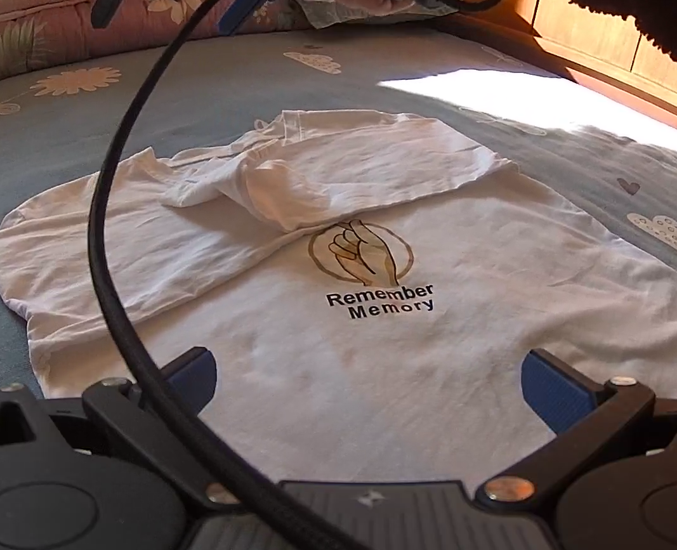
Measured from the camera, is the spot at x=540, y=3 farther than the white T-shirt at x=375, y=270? yes
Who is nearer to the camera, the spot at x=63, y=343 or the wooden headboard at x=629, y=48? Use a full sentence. Of the spot at x=63, y=343 and the wooden headboard at x=629, y=48, the lower depth value goes to the spot at x=63, y=343.
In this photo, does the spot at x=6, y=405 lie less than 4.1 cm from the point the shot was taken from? no
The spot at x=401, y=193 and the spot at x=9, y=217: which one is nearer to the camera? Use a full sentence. Between the spot at x=401, y=193 and the spot at x=9, y=217, the one closer to the camera is the spot at x=9, y=217.
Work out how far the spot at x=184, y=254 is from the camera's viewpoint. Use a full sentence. Looking through the camera, the spot at x=184, y=254 is about 32.2 cm away.
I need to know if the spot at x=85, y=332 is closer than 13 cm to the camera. no
